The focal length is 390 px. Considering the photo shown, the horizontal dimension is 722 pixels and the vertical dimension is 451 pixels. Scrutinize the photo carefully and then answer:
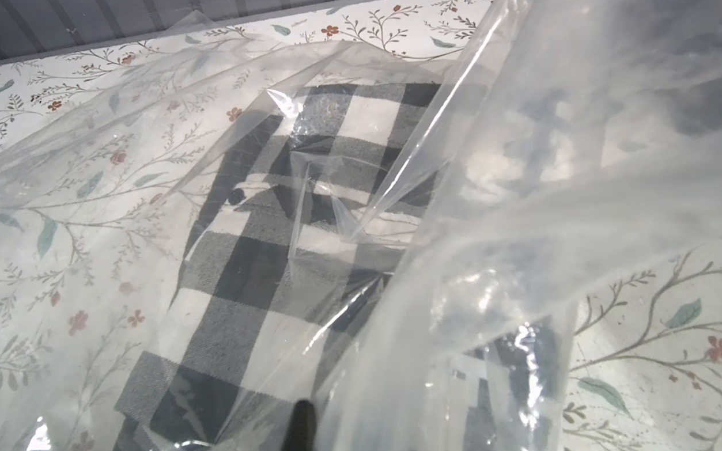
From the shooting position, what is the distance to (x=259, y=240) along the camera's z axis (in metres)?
0.27

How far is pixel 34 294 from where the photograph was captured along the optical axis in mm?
274

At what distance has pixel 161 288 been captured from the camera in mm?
267

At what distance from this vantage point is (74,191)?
1.044ft

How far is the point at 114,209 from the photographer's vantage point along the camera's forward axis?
30.6 centimetres

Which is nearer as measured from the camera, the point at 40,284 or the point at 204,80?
the point at 40,284

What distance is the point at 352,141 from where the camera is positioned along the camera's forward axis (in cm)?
29.8

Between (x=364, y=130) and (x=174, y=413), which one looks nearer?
(x=174, y=413)

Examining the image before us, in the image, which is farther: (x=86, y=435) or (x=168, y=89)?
(x=168, y=89)

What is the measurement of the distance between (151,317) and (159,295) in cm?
1.5

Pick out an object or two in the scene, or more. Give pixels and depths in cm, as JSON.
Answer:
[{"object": "checked shirt", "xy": [267, 238], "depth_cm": 27.0}]

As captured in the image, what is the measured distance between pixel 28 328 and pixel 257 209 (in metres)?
0.19

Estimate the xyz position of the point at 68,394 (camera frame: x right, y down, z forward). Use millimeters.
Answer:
(-194, 105, 240)

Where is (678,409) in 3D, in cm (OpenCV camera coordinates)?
(16.9, 9.2, 24.0)

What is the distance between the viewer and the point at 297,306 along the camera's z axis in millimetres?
239

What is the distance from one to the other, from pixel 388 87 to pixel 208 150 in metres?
0.17

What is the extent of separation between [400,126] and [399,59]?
113 millimetres

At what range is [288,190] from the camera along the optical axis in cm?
28.4
